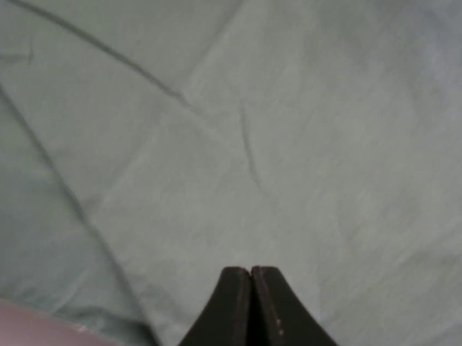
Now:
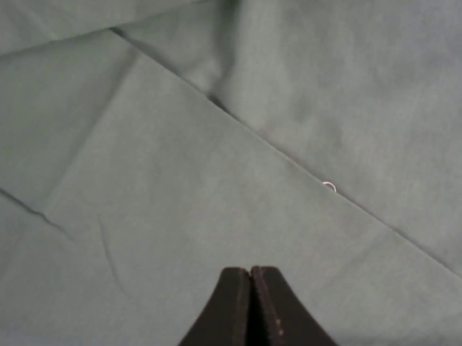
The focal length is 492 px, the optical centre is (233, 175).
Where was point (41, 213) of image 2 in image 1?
[177, 95]
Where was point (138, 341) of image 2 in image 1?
[272, 243]
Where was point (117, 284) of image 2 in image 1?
[255, 180]
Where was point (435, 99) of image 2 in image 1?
out of view
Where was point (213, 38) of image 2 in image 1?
out of view
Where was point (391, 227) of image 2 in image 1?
out of view
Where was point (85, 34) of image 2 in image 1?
out of view
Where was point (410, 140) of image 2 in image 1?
out of view
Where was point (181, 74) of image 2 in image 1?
out of view
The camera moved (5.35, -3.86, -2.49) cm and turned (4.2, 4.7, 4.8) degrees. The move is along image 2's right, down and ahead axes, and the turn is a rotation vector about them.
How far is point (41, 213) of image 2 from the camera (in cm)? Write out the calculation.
In image 1: (177, 95)
Lens distortion: small
Without the rotation = (177, 95) rotated by (-4.2, -4.7, -4.8) degrees = (131, 137)
Parallax in x = 131 - 41 = 90 px
Pixels from centre = 131 - 233 = -102 px
Depth = (focal length * move right - pixels from centre * move ahead) / parallax = (492 * 5.35 - (-102) * (-2.49)) / 90 = (2632.2 - 253.98) / 90 = 2378.22 / 90 = 26.4 cm
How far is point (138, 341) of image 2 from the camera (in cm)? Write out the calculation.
In image 1: (272, 243)
Lens distortion: small
Without the rotation = (272, 243) rotated by (-4.2, -4.7, -4.8) degrees = (239, 278)
Parallax in x = 239 - 138 = 101 px
Pixels from centre = 239 - 233 = 6 px
Depth = (focal length * move right - pixels from centre * move ahead) / parallax = (492 * 5.35 - 6 * (-2.49)) / 101 = (2632.2 - (-14.94)) / 101 = 2647.14 / 101 = 26.2 cm
